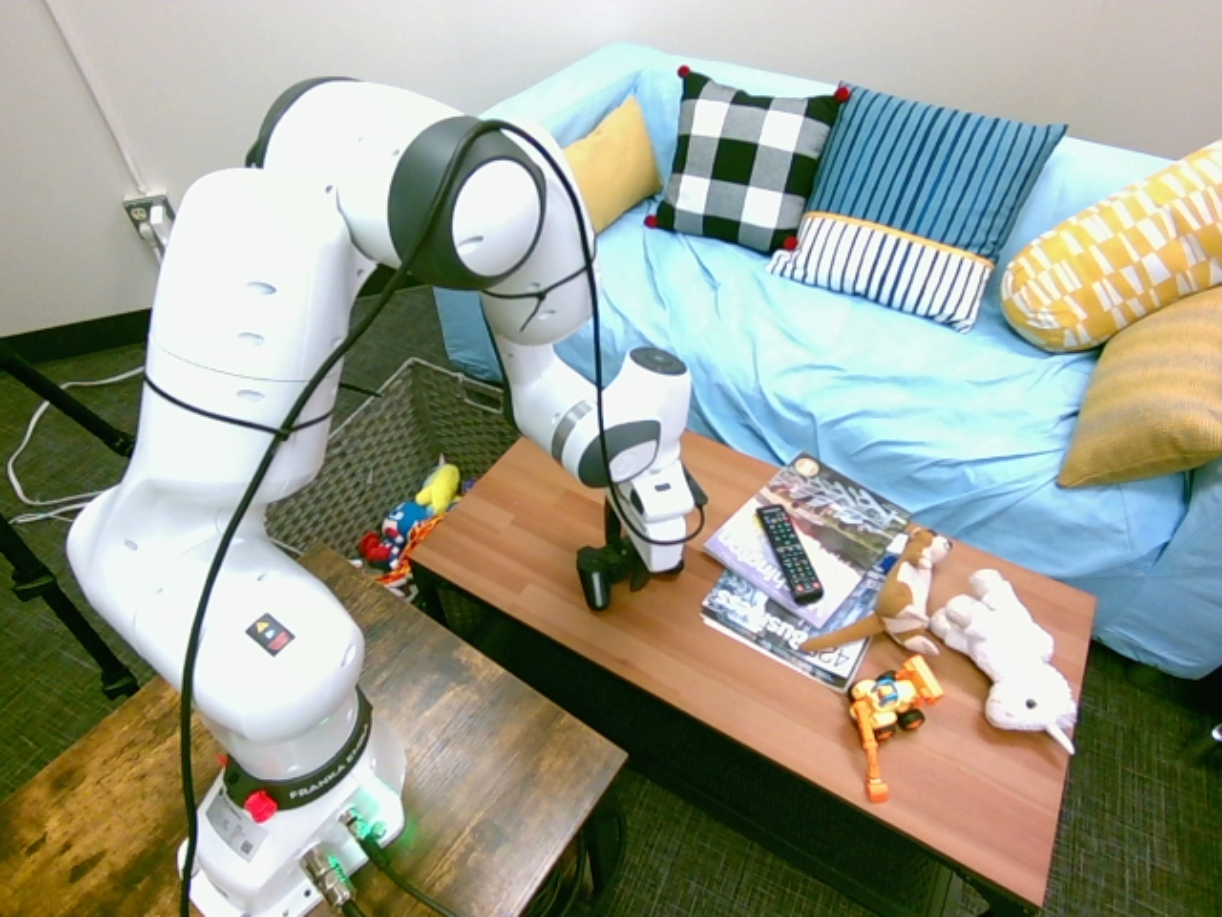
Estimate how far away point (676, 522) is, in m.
0.95
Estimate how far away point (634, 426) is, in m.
0.85
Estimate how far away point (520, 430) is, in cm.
91.5
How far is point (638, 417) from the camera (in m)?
0.86
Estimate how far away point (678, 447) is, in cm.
95.5
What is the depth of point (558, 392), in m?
0.88
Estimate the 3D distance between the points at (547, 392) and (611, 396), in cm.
7.6
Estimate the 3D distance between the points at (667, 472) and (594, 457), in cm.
14.7
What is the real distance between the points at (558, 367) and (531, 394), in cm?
4.6
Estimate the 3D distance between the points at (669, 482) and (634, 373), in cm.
15.4
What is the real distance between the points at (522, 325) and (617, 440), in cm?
21.3
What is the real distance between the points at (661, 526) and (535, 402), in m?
0.22
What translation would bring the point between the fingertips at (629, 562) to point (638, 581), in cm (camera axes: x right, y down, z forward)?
1.2, 2.0, -4.9
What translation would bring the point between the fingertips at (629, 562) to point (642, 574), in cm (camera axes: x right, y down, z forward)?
1.7, 0.7, -6.3
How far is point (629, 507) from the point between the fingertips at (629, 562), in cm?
12.5
